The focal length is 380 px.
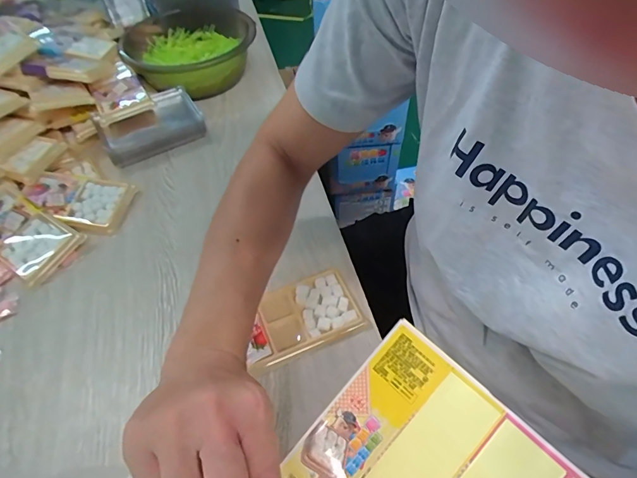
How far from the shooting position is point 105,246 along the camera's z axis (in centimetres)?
46.8

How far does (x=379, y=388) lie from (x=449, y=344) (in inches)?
5.15

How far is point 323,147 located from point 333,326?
0.174 metres

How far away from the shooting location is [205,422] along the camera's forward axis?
0.192 m

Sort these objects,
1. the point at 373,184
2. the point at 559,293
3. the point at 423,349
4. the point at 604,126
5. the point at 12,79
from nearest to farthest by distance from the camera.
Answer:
the point at 604,126 → the point at 559,293 → the point at 423,349 → the point at 12,79 → the point at 373,184

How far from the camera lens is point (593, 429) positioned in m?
0.301

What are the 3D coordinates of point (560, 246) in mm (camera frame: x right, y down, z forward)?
(142, 5, 225)

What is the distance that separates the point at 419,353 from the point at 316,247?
217 mm

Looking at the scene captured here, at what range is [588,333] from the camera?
8.17 inches

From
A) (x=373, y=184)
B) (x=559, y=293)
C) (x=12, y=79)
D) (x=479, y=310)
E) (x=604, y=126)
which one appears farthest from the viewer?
(x=373, y=184)

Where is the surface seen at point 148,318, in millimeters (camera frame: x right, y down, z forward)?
(-179, 84, 404)

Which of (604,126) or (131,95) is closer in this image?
(604,126)

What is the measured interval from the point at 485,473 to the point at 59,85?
67.1cm

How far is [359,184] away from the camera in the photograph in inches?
32.60

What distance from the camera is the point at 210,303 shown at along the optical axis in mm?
282

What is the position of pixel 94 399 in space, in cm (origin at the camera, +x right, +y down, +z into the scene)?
(-21.1, 15.1, 36.2)

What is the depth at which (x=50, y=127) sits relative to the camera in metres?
0.552

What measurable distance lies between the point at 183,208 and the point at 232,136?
0.150m

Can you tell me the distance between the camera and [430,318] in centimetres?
38.0

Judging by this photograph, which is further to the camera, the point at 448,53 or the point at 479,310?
the point at 479,310

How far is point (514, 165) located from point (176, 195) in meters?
0.428

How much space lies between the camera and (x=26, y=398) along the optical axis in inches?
14.24
